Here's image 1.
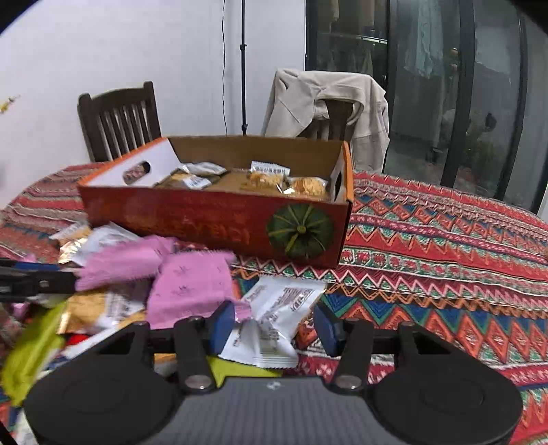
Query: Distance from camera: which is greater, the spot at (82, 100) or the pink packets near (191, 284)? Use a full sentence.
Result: Of the spot at (82, 100) and the pink packets near (191, 284), the one farther from the camera is the spot at (82, 100).
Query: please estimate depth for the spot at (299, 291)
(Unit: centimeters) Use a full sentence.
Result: From the lens, the spot at (299, 291) is about 18.9 cm away.
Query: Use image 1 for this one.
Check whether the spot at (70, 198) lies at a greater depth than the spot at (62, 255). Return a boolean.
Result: true
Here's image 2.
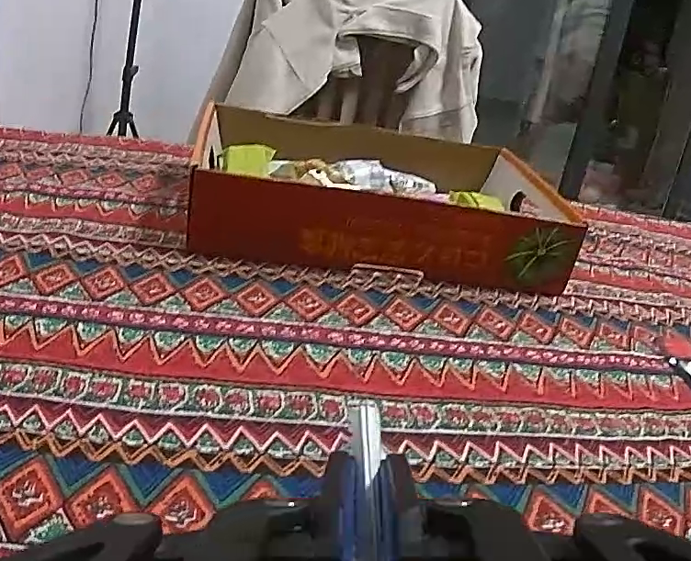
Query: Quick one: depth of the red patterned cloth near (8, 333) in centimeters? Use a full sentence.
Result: The depth of the red patterned cloth near (8, 333) is 38.0 cm.
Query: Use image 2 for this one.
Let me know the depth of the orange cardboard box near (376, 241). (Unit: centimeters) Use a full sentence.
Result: In camera coordinates, the orange cardboard box near (376, 241) has a depth of 53.7 cm.
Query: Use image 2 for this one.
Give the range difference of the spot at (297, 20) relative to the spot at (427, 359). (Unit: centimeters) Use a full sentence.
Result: Depth-wise, the spot at (297, 20) exceeds the spot at (427, 359) by 88.3 cm.
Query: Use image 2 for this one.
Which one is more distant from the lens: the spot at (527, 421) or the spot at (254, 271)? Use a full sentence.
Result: Of the two, the spot at (527, 421) and the spot at (254, 271), the farther is the spot at (254, 271).
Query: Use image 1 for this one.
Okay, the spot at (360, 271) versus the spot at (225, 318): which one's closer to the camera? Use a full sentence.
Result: Between the spot at (360, 271) and the spot at (225, 318), the one closer to the camera is the spot at (225, 318).
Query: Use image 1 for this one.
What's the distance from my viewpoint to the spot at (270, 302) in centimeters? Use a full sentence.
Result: Relative to the camera, the spot at (270, 302) sits at a depth of 18.0 cm.
